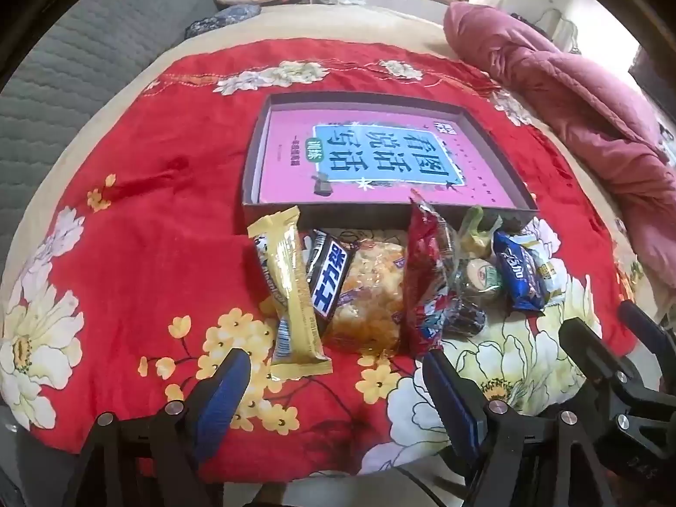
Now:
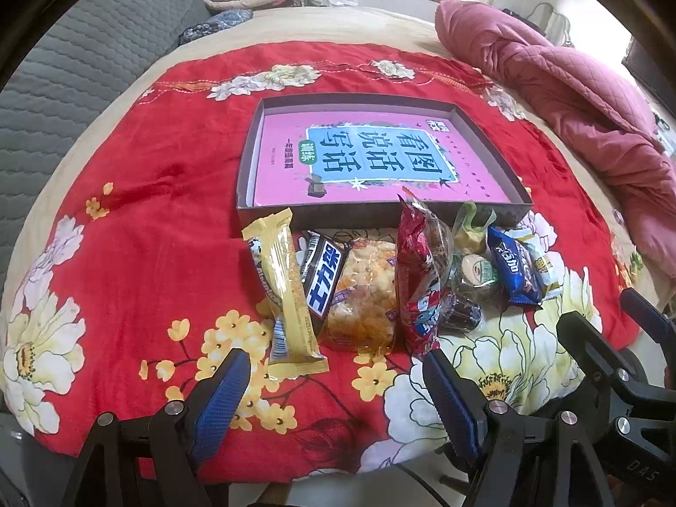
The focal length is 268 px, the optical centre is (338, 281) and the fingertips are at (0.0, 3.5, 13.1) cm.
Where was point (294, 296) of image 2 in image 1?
[300, 296]
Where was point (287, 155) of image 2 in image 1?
[293, 152]
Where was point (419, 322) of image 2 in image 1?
[425, 325]
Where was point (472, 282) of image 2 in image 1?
[477, 286]
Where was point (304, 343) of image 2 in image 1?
[308, 343]
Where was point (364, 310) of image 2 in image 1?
[370, 312]
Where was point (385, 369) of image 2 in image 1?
[389, 372]
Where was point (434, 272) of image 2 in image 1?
[443, 277]
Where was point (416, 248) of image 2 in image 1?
[427, 252]
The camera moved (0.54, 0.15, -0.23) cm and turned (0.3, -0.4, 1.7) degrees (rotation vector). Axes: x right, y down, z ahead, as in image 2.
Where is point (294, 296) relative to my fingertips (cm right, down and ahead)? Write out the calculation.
Same point in image 1: (300, 296)
Lens distortion: small
Without the rotation = (300, 296) rotated by (-0.3, 0.4, -1.7) degrees = (302, 298)
Parallax in x = 302 - 294 = 8 px, too small to triangulate
Depth ~ 16.7 cm
Right of the camera = (x - centre x) * depth / focal length = (294 - 338) * 16.7 / 268 = -2.7 cm
Down from the camera = (y - centre y) * depth / focal length = (296 - 281) * 16.7 / 268 = 0.9 cm
From the fingertips = (right, down, depth) - fingertips = (-2.7, 0.9, 16.7) - (0.0, 3.5, 13.1) = (-2.7, -2.6, 3.6) cm
If I closed now, would that point be between the fingertips? no
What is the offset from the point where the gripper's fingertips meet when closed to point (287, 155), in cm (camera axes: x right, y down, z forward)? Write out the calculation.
Same point in image 1: (293, 152)
Lens distortion: small
Without the rotation = (293, 152) rotated by (-0.3, 0.4, -1.7) degrees = (291, 155)
Parallax in x = 291 - 287 = 4 px, too small to triangulate
Depth ~ 27.9 cm
Right of the camera ~ -5.9 cm
Down from the camera ~ -14.4 cm
From the fingertips = (right, down, depth) - fingertips = (-5.9, -14.4, 27.9) - (0.0, 3.5, 13.1) = (-5.9, -17.9, 14.8) cm
If I closed now, would that point be between the fingertips? no
